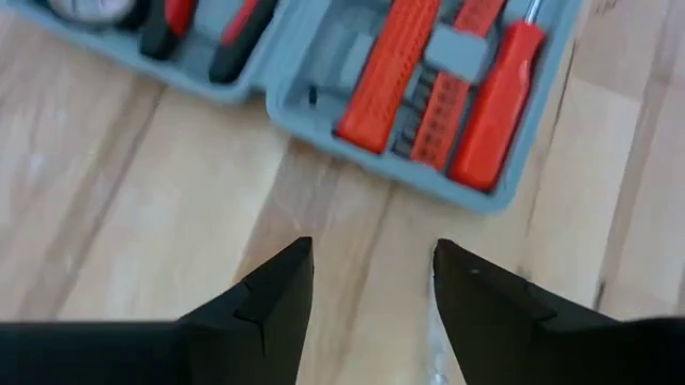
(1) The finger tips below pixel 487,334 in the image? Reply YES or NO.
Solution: NO
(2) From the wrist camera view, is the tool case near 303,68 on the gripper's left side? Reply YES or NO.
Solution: YES
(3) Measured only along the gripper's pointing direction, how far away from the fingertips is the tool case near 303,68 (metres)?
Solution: 0.074
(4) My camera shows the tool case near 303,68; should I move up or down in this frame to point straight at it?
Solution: up
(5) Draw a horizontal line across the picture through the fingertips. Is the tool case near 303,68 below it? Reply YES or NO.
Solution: NO
